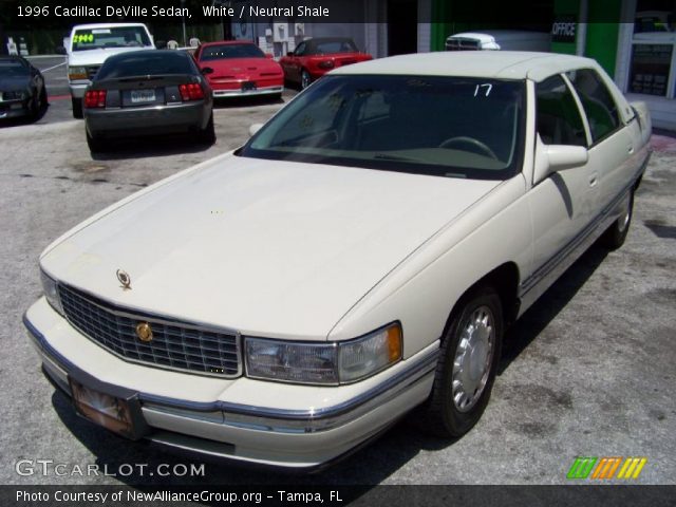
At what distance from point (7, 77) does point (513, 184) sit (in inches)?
493

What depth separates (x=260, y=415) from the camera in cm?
224

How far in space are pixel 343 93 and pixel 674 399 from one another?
2479 millimetres

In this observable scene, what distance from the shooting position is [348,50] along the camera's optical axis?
53.4 feet

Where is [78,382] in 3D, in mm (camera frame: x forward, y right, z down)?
(2584, -1011, 505)

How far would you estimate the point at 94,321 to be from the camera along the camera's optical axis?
2.72m

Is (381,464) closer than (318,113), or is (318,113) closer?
(381,464)

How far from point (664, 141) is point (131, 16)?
49.9 meters

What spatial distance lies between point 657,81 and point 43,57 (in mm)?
44040

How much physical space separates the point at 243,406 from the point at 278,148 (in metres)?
2.03

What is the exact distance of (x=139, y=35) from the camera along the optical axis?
14234 millimetres

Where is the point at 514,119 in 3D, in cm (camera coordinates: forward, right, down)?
(342, 91, -69)

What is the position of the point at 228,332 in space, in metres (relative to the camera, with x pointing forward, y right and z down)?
(2.33, -0.39, 0.28)

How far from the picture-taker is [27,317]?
10.1 feet

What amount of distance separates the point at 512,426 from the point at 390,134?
64.6 inches

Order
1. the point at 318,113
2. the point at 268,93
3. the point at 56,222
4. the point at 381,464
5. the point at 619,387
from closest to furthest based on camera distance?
the point at 381,464
the point at 619,387
the point at 318,113
the point at 56,222
the point at 268,93

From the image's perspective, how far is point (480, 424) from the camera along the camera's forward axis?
3.12 meters

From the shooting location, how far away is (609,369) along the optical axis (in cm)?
357

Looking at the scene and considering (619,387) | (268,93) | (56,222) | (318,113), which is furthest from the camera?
(268,93)

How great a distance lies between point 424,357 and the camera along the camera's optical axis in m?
2.54

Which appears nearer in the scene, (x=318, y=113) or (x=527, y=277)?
(x=527, y=277)

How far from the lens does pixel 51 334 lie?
9.43 ft

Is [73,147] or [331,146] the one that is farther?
[73,147]
